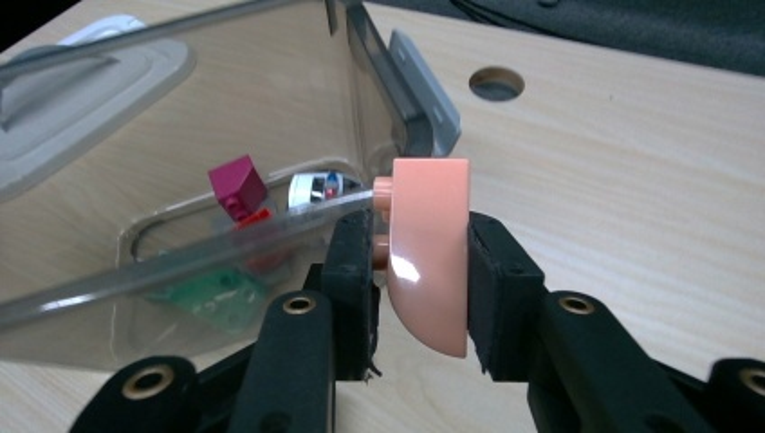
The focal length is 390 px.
Across, is the magenta brick at (237,183) bigger than 8 cm? (yes/no) no
Distance from camera: which is greater, the salmon-pink rounded brick at (428,251) or the magenta brick at (237,183)? magenta brick
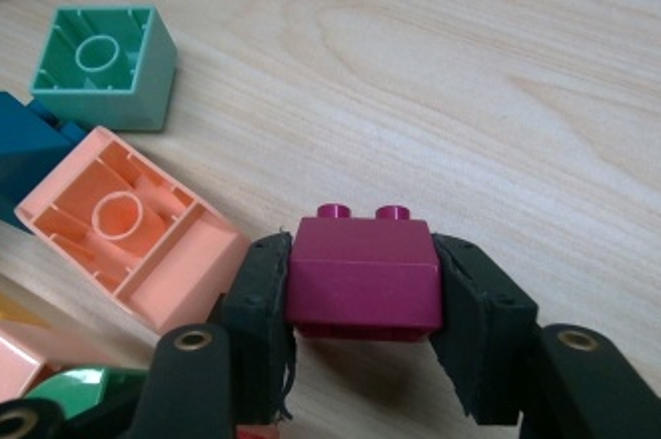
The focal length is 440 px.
Across, is the magenta two-stud brick at (364,286) bigger than 1.5 cm? (yes/no) yes
Distance from camera: which is greater, the magenta two-stud brick at (364,286) or the peach brick at (128,240)? peach brick
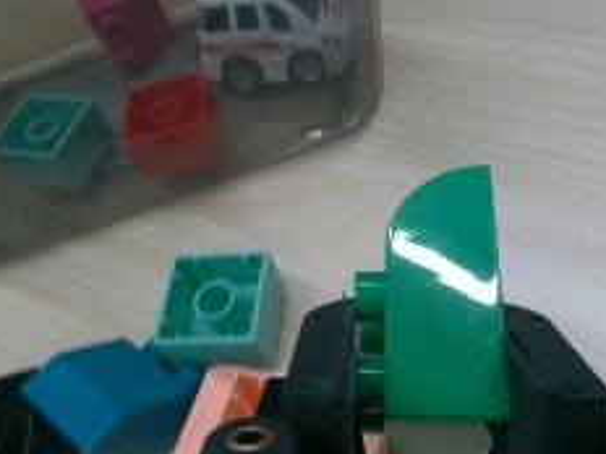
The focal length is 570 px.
Across, is the teal brick at (53,139) bigger than 6 cm? (yes/no) no
Distance from camera: which is greater, the teal brick at (53,139) or the green rounded brick at (447,317)? teal brick
